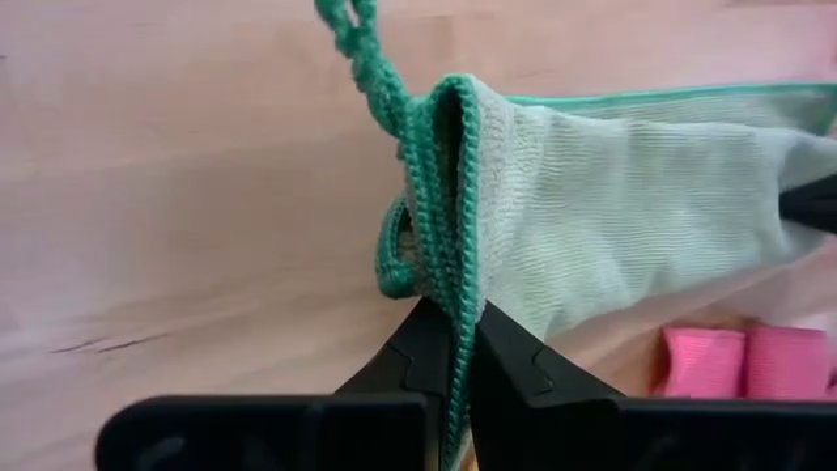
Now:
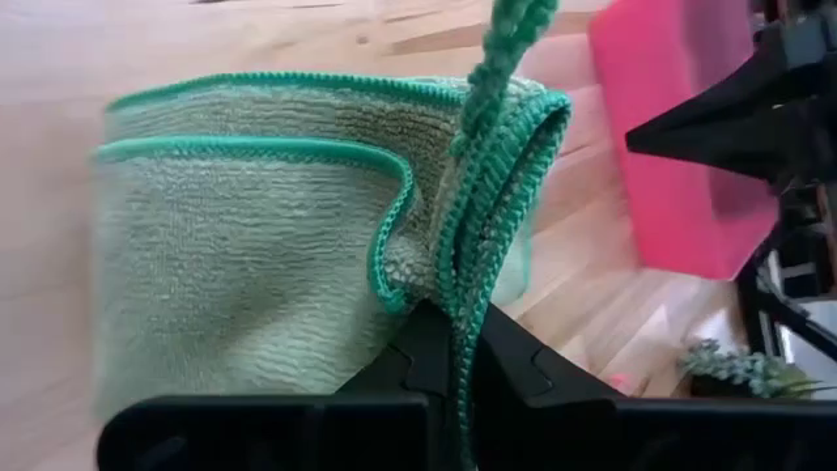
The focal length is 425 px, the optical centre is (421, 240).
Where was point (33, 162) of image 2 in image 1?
[507, 58]
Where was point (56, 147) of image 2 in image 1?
[519, 49]
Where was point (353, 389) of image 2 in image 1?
on the gripper
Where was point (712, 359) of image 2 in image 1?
out of view
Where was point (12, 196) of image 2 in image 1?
[494, 80]
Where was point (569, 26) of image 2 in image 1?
out of view
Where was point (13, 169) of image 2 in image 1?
[498, 61]
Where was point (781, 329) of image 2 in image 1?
out of view
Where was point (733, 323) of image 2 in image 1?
out of view
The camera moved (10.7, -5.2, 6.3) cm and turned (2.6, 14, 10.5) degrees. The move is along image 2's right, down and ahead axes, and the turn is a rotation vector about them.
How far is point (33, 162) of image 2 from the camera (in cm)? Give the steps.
In image 1: (507, 58)
Lens distortion: small
Corrected for the turn = (507, 58) rotated by (-2.6, -14, -10.5) degrees = (370, 79)
Disparity in x = 370 - 33 = 337 px
Pixels from centre = 370 - 421 = -51 px
Depth = (focal length * move right - pixels from centre * move ahead) / disparity = (425 * 10.7 - (-51) * 6.3) / 337 = (4547.5 - (-321.3)) / 337 = 4868.8 / 337 = 14.4 cm
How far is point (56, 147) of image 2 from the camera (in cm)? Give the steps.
In image 1: (519, 49)
Lens distortion: small
Corrected for the turn = (519, 49) rotated by (-2.6, -14, -10.5) degrees = (380, 70)
Disparity in x = 380 - 56 = 324 px
Pixels from centre = 380 - 421 = -41 px
Depth = (focal length * move right - pixels from centre * move ahead) / disparity = (425 * 10.7 - (-41) * 6.3) / 324 = (4547.5 - (-258.3)) / 324 = 4805.8 / 324 = 14.8 cm
